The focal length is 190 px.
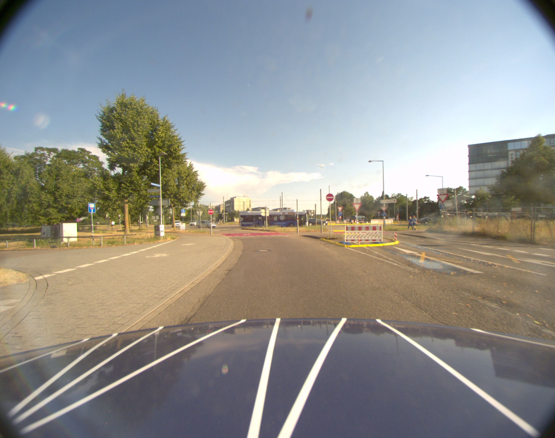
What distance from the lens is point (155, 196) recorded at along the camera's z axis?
18.2 metres

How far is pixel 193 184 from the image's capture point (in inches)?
1078

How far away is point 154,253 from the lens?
9841 mm

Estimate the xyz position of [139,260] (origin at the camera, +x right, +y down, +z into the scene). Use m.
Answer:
(-5.97, 1.67, 8.35)

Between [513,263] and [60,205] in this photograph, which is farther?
[60,205]

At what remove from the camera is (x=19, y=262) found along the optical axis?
8314 millimetres

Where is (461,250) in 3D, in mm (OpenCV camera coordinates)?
(9255, 1483, 9846)

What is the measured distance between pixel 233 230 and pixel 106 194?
1666 cm

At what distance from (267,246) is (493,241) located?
1384 cm

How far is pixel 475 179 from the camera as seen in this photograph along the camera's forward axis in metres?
73.6

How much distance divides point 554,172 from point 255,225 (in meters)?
47.0

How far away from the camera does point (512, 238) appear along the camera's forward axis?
37.9 ft

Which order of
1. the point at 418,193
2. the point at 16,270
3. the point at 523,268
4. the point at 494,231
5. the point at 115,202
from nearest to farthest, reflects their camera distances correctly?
the point at 523,268 < the point at 16,270 < the point at 494,231 < the point at 115,202 < the point at 418,193

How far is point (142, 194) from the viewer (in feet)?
52.4

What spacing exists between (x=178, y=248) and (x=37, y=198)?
85.7 feet

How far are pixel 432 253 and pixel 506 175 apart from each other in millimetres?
43184

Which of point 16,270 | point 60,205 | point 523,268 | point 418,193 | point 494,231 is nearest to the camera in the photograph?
point 523,268

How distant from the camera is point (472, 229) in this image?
13851 millimetres

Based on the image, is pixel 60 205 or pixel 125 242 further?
pixel 60 205

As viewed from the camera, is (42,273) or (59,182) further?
(59,182)

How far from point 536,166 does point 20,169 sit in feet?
236

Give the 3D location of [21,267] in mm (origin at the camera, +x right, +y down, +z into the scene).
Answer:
(-9730, 1755, 7369)

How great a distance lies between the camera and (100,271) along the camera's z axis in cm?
658
